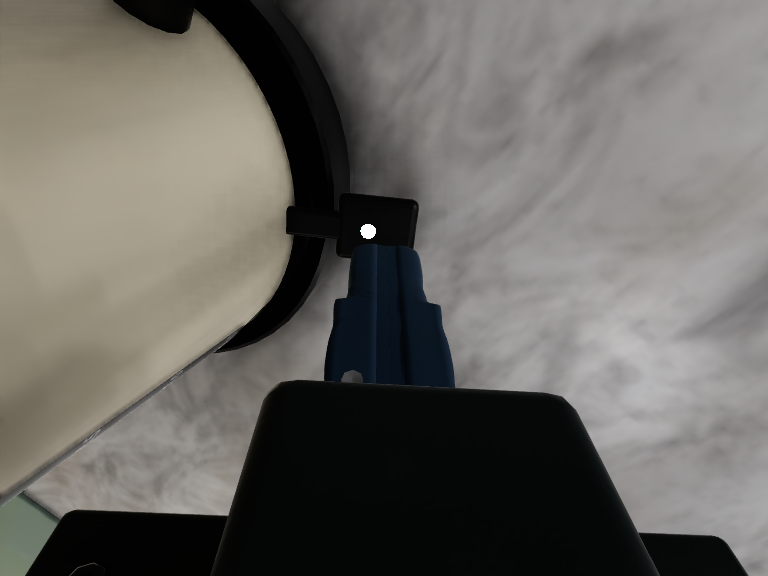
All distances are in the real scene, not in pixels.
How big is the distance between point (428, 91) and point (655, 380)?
0.155 m

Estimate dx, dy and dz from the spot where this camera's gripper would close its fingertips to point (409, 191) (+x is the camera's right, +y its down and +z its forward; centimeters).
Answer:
(1.1, -3.4, 4.4)

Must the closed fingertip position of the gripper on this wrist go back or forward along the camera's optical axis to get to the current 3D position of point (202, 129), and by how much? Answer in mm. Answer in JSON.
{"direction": "back", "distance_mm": 21}

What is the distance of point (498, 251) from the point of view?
0.701 feet

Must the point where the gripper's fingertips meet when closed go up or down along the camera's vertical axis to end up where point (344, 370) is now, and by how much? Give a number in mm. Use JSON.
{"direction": "down", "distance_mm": 23}

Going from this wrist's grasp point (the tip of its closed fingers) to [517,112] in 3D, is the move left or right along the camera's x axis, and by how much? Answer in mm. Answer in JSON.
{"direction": "right", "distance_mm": 49}

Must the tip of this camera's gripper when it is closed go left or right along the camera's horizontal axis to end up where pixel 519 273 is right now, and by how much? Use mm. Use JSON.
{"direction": "right", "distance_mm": 57}

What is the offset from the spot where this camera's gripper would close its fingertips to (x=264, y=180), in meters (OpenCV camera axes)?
(-0.041, -0.030, 0.003)

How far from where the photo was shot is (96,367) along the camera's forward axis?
122 millimetres

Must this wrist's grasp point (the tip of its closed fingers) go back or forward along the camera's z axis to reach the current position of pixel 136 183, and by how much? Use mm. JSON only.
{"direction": "back", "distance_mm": 43}

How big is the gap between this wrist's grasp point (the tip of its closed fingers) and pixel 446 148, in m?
0.064

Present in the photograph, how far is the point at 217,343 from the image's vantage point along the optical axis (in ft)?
0.623

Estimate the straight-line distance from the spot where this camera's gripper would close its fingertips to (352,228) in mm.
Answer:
29

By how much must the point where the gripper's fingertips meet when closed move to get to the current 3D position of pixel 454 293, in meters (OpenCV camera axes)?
(0.032, 0.009, 0.059)

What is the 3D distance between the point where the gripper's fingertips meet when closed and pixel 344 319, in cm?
5.0

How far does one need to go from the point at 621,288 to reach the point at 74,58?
0.653 feet

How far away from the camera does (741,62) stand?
0.164 meters

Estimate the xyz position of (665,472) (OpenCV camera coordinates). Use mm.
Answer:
(133, 87, 239)

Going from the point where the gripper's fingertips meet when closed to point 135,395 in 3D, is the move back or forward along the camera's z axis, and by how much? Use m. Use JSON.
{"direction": "back", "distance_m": 0.019}

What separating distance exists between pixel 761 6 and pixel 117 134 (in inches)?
7.53
